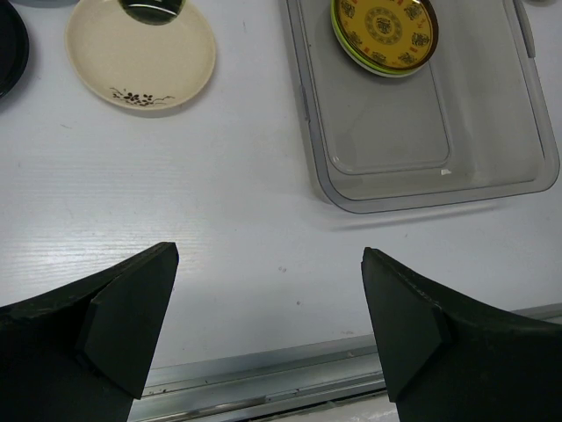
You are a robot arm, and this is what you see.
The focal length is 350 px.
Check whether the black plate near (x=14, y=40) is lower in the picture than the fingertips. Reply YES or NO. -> NO.
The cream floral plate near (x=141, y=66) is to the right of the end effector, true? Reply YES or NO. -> NO.
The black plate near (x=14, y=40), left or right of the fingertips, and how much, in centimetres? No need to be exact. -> 26 to the left
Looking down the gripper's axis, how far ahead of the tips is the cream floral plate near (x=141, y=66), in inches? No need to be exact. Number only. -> 11
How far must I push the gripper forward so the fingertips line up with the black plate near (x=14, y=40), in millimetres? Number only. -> 258
